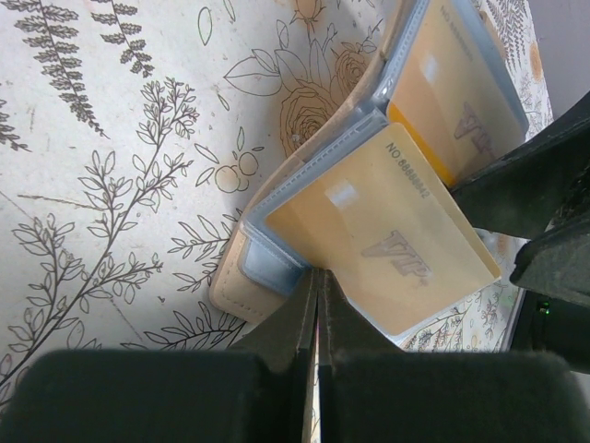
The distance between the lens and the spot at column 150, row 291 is 11.4 centimeters.
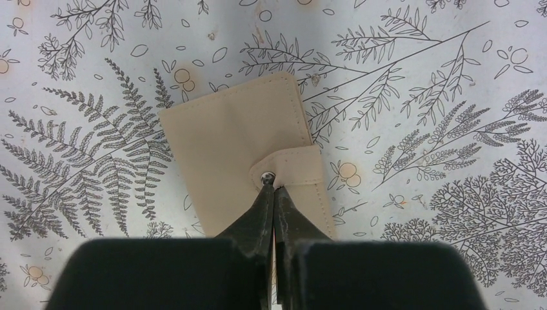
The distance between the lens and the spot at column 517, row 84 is 14.7 centimeters.
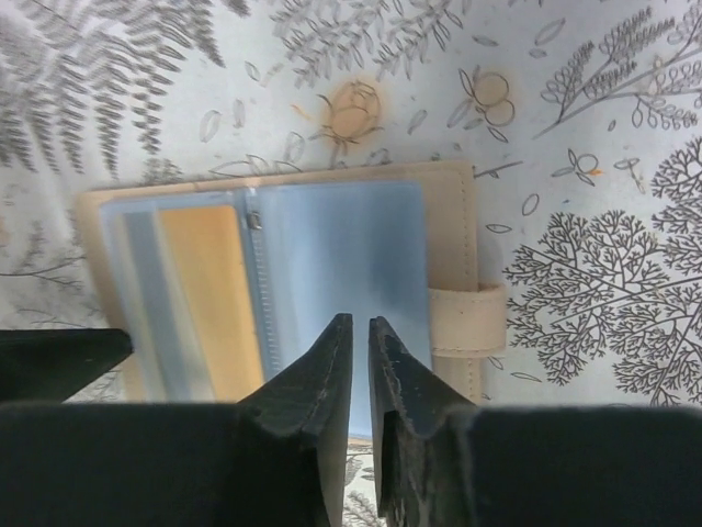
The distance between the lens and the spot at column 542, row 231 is 14.9 centimeters.
